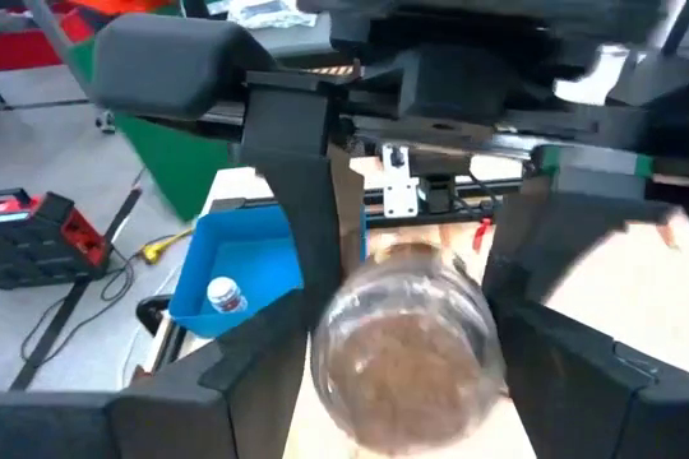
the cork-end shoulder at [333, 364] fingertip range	3.0 cm
